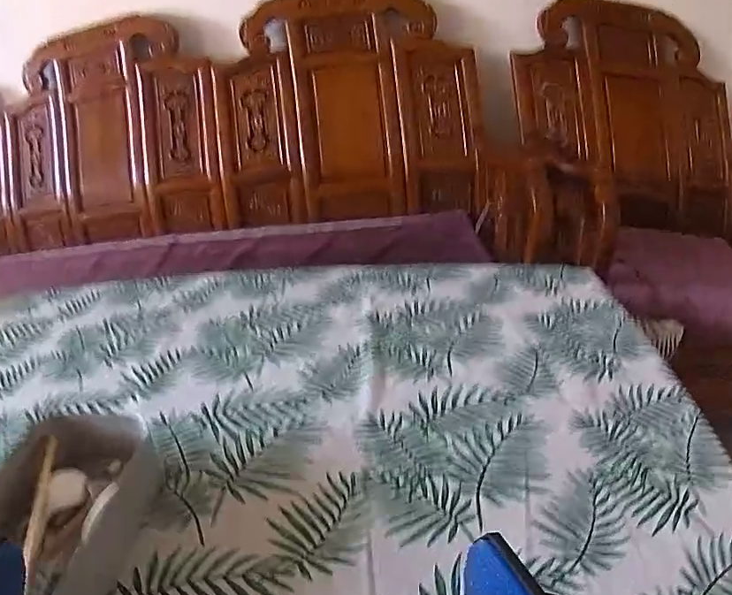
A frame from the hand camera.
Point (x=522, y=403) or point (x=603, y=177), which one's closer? point (x=522, y=403)
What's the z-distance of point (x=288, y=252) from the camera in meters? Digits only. 1.21
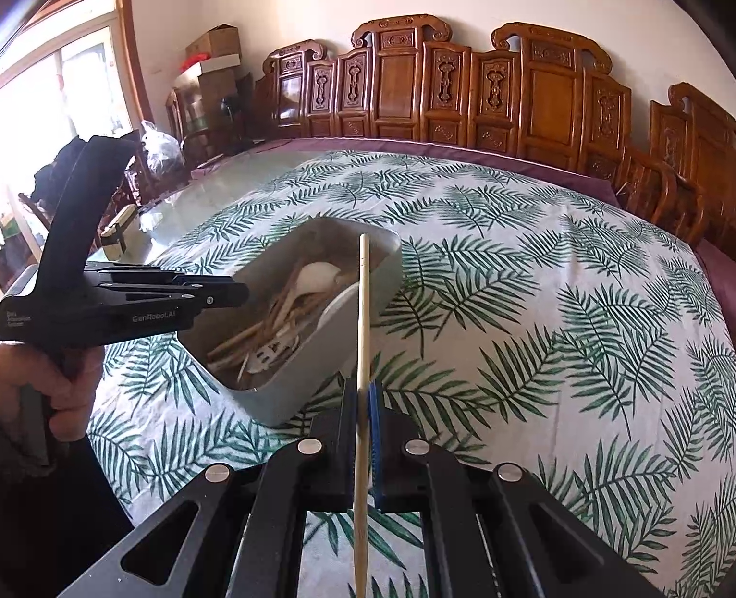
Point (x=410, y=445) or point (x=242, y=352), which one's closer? point (x=410, y=445)
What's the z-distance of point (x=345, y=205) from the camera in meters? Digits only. 0.46
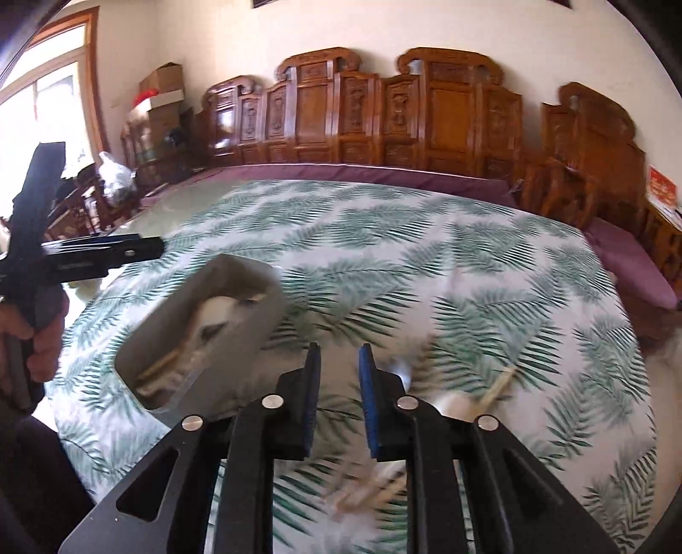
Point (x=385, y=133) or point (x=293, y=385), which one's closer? point (x=293, y=385)
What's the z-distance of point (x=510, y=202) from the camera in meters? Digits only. 0.79
